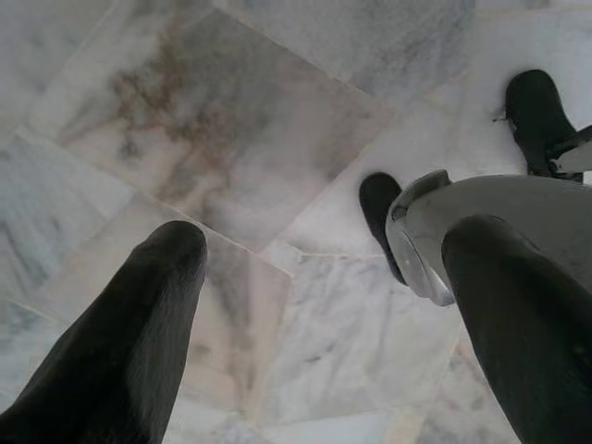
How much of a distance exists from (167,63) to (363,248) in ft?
1.428

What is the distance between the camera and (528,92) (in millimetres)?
539

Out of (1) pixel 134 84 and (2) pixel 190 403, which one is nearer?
(1) pixel 134 84

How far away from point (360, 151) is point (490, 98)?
0.690 ft

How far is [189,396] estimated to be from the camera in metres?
0.736

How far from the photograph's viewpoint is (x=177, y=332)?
0.080 m

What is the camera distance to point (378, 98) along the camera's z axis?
22.60 inches

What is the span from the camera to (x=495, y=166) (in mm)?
585

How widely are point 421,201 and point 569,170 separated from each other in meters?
0.361

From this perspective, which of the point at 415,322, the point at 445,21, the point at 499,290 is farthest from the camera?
the point at 415,322

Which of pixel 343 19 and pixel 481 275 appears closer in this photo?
pixel 481 275

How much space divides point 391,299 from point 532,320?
24.09 inches

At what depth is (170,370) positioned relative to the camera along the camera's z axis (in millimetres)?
77

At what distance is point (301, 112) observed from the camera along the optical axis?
1.918ft

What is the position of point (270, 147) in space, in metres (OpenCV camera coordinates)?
(-0.041, -0.119, 0.601)

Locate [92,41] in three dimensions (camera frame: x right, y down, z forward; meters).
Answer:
(-0.320, -0.283, 0.581)

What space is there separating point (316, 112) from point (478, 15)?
27.1cm

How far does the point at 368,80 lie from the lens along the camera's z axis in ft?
1.860

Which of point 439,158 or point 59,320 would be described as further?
point 59,320

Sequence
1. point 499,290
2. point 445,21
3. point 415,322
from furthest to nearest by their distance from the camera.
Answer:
point 415,322, point 445,21, point 499,290

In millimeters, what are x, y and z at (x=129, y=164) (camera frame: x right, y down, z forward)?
(-282, -97, 628)

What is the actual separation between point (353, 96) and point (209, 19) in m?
0.247

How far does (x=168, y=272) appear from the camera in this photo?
2.97 inches
